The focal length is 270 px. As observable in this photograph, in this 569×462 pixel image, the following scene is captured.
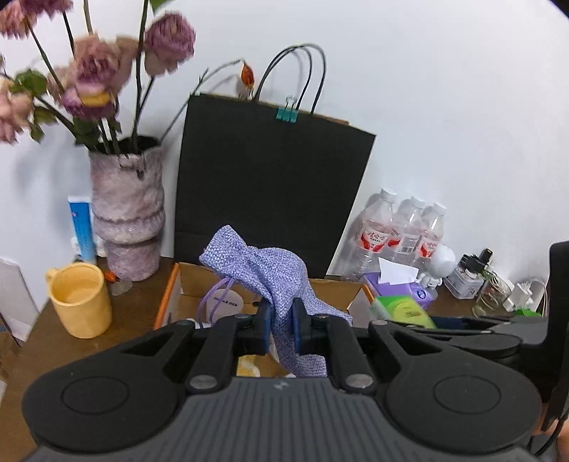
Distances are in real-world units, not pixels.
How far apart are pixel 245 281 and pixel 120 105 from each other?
42.5 cm

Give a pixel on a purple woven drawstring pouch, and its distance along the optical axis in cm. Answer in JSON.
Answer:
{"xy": [274, 273], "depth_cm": 15.2}

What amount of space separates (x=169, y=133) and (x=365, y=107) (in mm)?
341

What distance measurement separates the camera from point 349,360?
69 mm

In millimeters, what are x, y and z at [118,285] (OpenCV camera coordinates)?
(-282, 80, 393)

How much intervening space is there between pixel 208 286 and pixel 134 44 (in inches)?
14.27

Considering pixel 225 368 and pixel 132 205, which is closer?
pixel 225 368

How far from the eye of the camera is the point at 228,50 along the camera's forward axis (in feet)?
1.11

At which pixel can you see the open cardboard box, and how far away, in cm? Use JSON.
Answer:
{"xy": [170, 294], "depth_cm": 34.4}

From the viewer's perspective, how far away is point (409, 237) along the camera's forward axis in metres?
0.50

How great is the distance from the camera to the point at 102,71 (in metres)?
0.17

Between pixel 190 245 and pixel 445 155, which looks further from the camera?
pixel 445 155

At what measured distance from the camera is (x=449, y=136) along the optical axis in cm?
44.5

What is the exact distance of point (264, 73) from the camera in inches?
14.33

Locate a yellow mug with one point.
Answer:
[80, 300]

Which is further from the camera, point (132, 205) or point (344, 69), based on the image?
point (344, 69)

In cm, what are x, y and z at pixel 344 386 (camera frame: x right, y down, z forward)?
(1.5, 3.6, 5.7)

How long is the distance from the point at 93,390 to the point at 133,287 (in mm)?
430

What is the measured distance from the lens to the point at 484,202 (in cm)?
53.9

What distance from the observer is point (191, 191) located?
342mm
